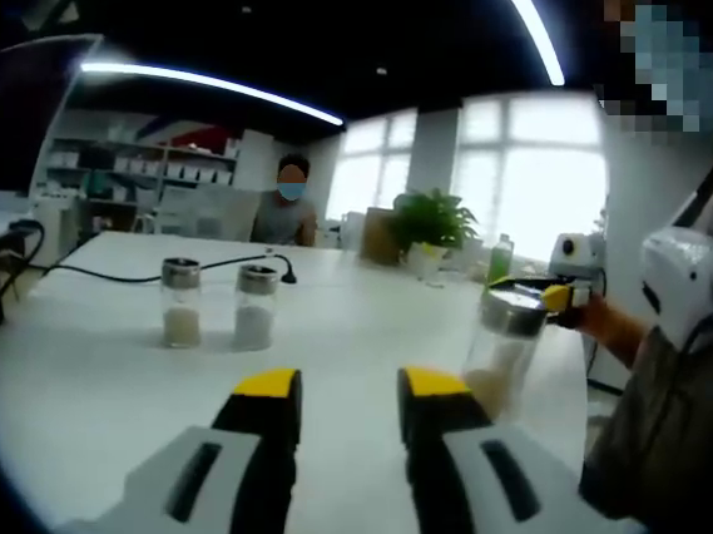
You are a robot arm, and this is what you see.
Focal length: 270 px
[request] Which is the more distant of the green bottle at (500,258) and the potted plant at (430,221)?
[reply] potted plant
[request] Which is the more distant of the spot at pixel (369,340) and the spot at pixel (376,199)?
[reply] spot at pixel (376,199)
[request] Which is the more distant of the spot at pixel (379,174) and the spot at pixel (417,187)?
[reply] spot at pixel (379,174)
[request] Which is the more distant of the spot at pixel (488,300) and the spot at pixel (360,125)?
[reply] spot at pixel (360,125)
[request] Quick one: depth of the spot at pixel (451,405) in millimetres? No need to be exact. Just the number.
[reply] 80
